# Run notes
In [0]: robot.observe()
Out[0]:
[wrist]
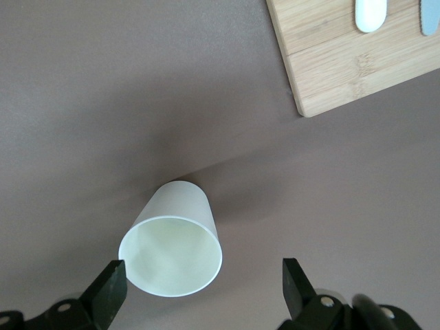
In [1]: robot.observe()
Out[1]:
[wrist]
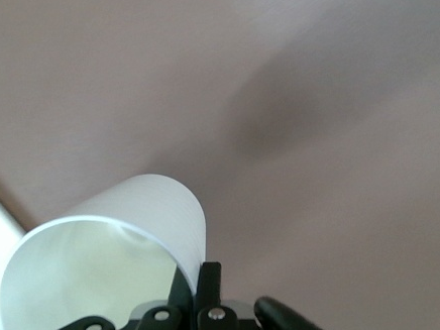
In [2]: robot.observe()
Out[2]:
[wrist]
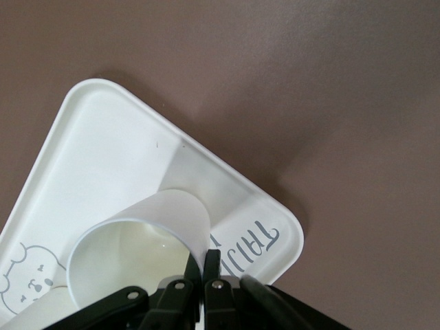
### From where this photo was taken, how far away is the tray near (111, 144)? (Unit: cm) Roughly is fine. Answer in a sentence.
The tray near (111, 144) is at a depth of 22 cm.

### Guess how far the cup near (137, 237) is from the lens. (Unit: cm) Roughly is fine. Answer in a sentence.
Relative to the camera, the cup near (137, 237) sits at a depth of 20 cm.

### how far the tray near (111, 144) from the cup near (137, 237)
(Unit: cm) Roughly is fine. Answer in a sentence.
The estimated distance from the cup near (137, 237) to the tray near (111, 144) is 8 cm.

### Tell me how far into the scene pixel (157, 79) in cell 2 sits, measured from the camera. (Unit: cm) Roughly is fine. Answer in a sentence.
The estimated depth of pixel (157, 79) in cell 2 from the camera is 20 cm.

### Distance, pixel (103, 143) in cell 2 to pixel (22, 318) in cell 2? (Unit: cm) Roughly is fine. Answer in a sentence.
Measured in 3D, the distance from pixel (103, 143) in cell 2 to pixel (22, 318) in cell 2 is 17 cm.

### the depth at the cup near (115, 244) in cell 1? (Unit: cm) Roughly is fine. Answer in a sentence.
The z-distance from the camera to the cup near (115, 244) in cell 1 is 21 cm.

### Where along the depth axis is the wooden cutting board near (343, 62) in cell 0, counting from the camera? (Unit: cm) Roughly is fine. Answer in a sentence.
The distance from the camera to the wooden cutting board near (343, 62) in cell 0 is 21 cm.

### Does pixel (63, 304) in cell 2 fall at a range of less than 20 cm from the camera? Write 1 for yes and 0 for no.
0

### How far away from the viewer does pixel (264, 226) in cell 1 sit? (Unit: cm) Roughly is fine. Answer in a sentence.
The distance from the camera to pixel (264, 226) in cell 1 is 31 cm.

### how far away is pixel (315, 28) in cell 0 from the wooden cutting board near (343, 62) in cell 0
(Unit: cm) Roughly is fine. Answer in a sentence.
The wooden cutting board near (343, 62) in cell 0 and pixel (315, 28) in cell 0 sit about 4 cm from each other.

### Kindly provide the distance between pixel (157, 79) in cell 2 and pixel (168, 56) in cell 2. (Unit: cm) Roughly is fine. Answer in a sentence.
The Euclidean distance from pixel (157, 79) in cell 2 to pixel (168, 56) in cell 2 measures 2 cm.

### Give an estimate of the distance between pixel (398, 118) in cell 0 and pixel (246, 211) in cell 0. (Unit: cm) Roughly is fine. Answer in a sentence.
distance from pixel (398, 118) in cell 0 to pixel (246, 211) in cell 0 is roughly 17 cm

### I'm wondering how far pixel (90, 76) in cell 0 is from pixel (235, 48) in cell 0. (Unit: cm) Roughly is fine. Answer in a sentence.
As the crow flies, pixel (235, 48) in cell 0 to pixel (90, 76) in cell 0 is 12 cm.

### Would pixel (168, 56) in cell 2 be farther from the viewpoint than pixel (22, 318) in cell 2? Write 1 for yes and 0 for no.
0

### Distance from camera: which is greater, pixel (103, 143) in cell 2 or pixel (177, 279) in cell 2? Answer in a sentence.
Between pixel (103, 143) in cell 2 and pixel (177, 279) in cell 2, the more distant from the lens is pixel (103, 143) in cell 2.

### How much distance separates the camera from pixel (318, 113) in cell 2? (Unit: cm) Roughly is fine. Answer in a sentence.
In camera coordinates, pixel (318, 113) in cell 2 has a depth of 19 cm.

